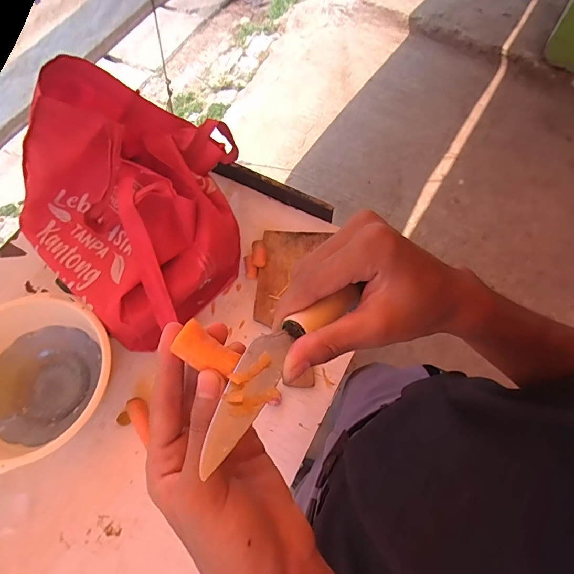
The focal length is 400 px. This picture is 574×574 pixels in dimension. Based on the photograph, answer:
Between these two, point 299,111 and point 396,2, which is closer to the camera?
point 299,111

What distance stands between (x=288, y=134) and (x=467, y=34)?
1131 millimetres

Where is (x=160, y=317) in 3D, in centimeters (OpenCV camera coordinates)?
(-19.3, 4.7, 60.5)

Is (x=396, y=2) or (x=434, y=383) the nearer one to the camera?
(x=434, y=383)

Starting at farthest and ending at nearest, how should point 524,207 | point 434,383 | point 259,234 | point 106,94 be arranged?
point 524,207 → point 259,234 → point 106,94 → point 434,383

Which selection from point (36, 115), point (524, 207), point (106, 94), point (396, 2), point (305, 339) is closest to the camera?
point (305, 339)

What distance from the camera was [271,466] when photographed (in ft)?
0.781

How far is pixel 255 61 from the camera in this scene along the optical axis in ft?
7.192

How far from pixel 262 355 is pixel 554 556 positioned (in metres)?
0.201

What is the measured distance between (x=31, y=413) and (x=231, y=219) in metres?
0.452

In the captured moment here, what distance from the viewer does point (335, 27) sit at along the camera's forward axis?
2.176 m

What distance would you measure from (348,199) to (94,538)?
1.490m

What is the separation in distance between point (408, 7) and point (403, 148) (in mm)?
953

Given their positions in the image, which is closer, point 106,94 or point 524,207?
point 106,94

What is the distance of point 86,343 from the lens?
674mm

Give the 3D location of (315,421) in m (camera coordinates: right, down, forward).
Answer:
(0.046, 0.220, 0.651)

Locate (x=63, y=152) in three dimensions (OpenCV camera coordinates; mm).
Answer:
(-319, -192, 568)

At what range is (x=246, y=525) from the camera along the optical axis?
0.187 m

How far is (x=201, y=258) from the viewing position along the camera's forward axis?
61.7cm

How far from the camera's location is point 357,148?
189.2 cm

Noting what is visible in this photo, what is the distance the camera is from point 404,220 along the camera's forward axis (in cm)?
174.3

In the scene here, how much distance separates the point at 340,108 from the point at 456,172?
25.72 inches

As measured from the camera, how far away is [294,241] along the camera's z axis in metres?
0.768
